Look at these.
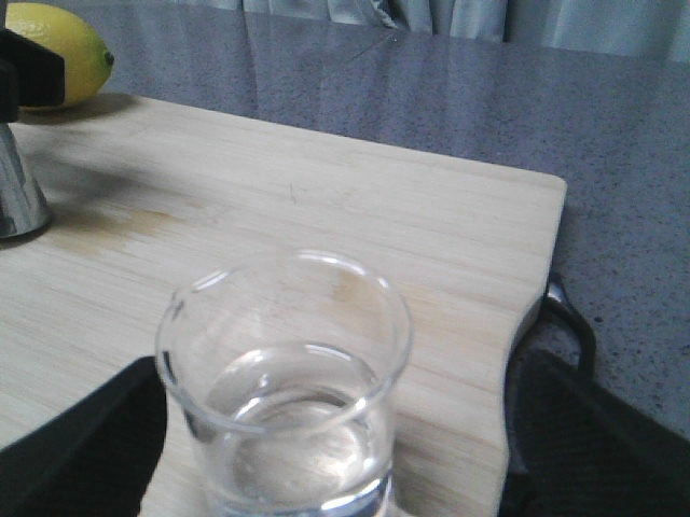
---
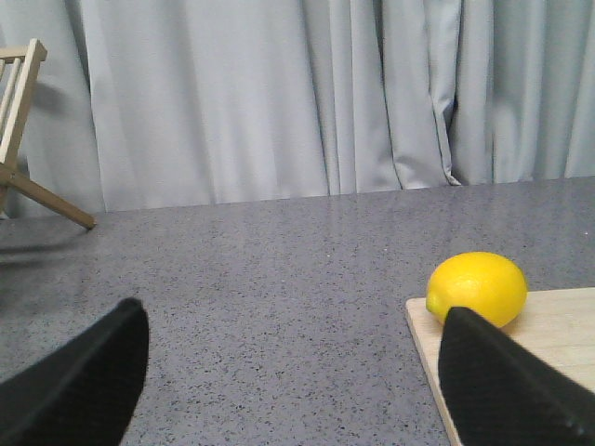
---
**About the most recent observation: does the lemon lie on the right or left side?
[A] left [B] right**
[B] right

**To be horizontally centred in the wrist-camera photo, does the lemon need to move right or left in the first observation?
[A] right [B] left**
[A] right

